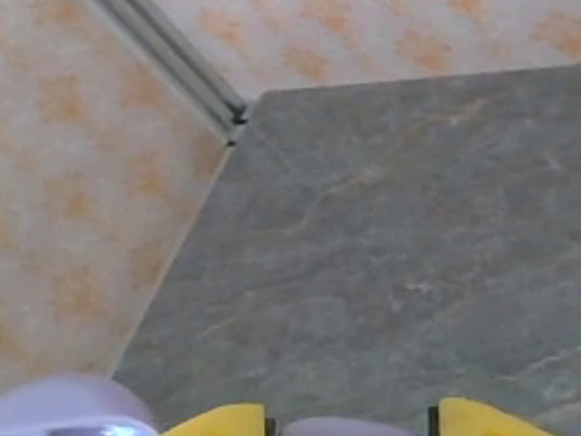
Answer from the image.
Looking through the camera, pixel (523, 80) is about 0.740 m away.
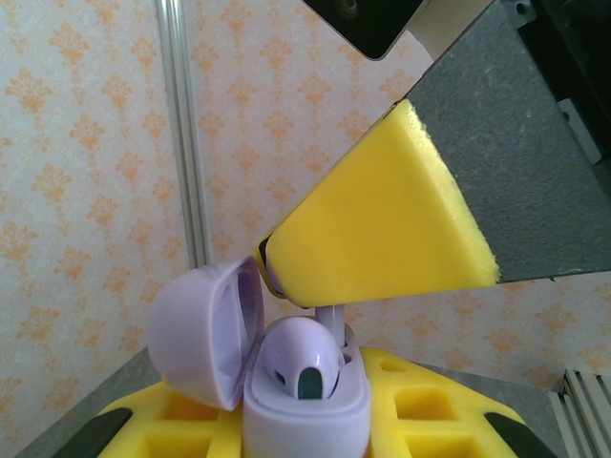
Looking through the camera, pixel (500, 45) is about 0.067 m away.
